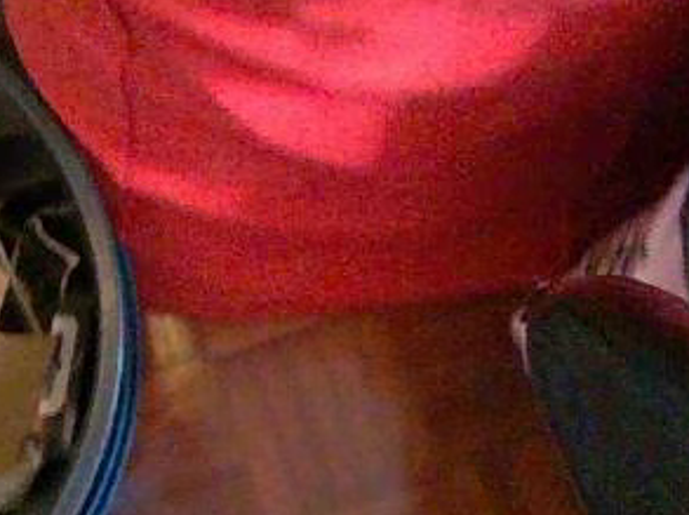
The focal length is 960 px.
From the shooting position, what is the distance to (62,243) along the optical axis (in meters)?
0.38

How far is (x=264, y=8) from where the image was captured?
0.21 meters

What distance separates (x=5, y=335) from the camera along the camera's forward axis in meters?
0.40

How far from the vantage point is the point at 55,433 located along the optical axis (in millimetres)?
415

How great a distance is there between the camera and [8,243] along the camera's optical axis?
15.78 inches

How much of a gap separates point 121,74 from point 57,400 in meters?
0.20

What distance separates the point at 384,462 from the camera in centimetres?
65.1

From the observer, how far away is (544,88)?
306 millimetres

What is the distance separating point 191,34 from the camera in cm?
22.4

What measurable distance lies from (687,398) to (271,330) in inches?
22.33

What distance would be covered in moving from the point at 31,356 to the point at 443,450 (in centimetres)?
34.0

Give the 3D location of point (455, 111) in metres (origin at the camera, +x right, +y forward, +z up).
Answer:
(0.031, 0.291, 0.043)

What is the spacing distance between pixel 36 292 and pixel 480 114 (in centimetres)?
20.5

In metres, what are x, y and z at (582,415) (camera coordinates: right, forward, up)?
(0.023, 0.098, -0.016)

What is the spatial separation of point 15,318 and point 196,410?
24.0cm

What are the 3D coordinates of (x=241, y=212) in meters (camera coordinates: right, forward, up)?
(-0.039, 0.338, 0.015)

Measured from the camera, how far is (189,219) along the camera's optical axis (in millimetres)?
345
